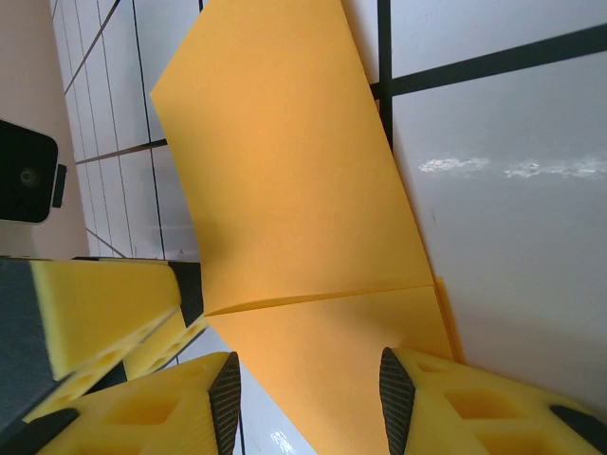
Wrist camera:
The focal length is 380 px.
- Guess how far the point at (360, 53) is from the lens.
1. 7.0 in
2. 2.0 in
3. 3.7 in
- 3
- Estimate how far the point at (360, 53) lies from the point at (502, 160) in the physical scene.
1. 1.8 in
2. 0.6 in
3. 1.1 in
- 1
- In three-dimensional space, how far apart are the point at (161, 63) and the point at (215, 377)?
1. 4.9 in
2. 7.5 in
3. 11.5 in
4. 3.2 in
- 2
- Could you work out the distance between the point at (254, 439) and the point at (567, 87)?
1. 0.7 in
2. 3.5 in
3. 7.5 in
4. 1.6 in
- 3
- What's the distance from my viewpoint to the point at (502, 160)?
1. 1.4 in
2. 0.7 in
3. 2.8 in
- 3
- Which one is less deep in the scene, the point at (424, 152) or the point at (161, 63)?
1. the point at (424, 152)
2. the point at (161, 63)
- 1
